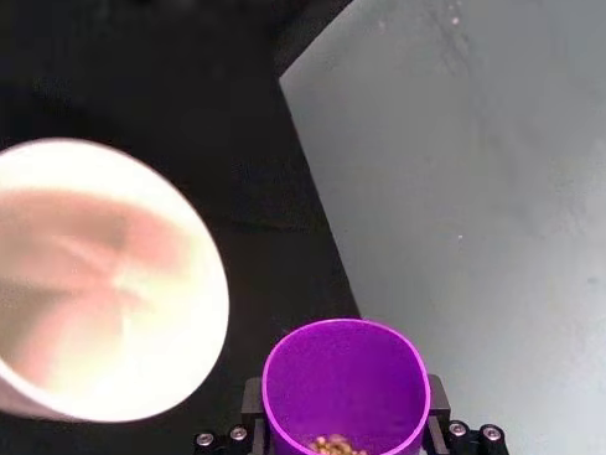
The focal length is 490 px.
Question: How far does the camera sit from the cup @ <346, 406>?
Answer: About 171 mm from the camera.

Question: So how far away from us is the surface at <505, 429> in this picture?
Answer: 683 mm from the camera.

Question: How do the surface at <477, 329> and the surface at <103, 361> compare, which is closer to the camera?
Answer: The surface at <103, 361> is closer to the camera.

